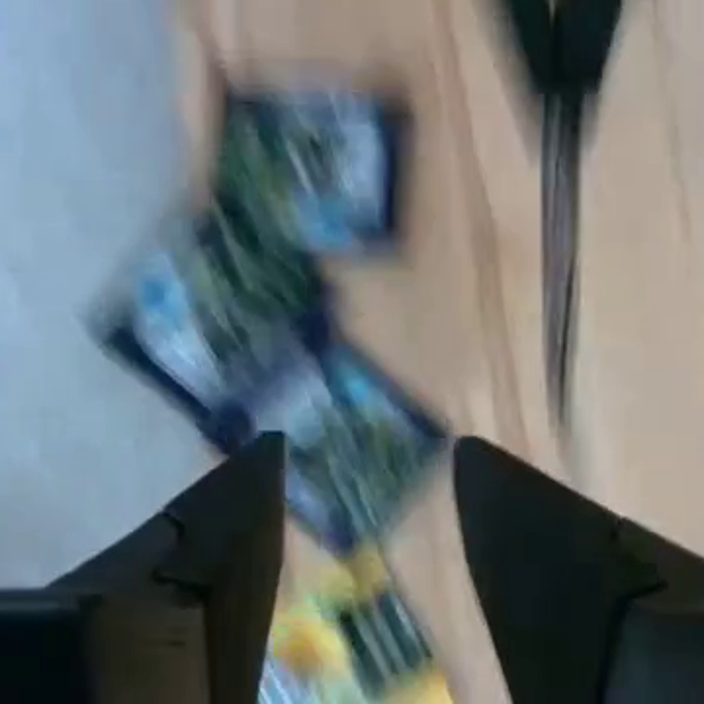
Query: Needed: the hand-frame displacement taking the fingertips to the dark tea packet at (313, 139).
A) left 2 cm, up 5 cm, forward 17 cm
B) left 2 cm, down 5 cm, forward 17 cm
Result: A
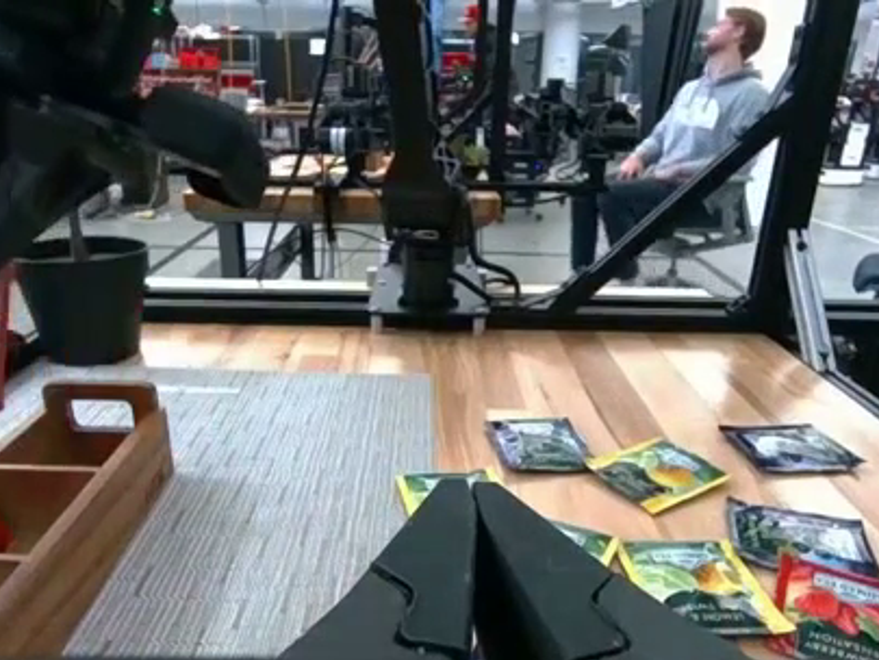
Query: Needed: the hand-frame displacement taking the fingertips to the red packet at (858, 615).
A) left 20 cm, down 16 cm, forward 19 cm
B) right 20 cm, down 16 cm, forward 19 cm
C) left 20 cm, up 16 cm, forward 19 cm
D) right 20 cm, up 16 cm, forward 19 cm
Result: B
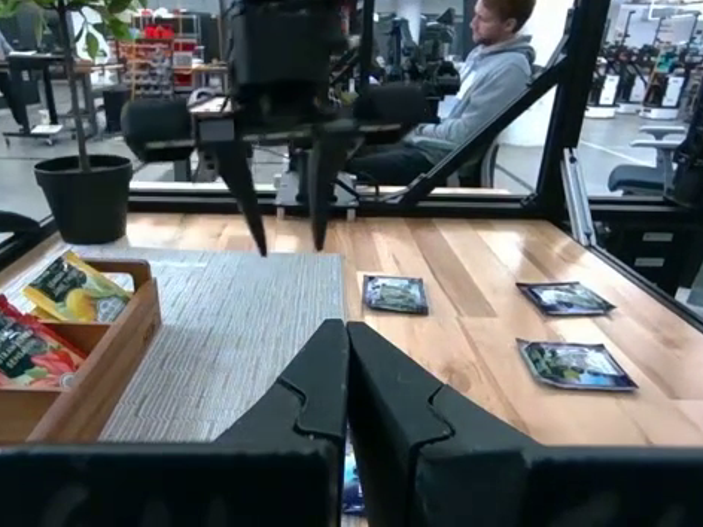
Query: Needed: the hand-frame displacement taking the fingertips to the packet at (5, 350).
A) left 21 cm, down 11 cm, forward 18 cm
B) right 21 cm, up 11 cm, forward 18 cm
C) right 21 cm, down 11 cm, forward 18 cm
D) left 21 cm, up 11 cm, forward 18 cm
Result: A
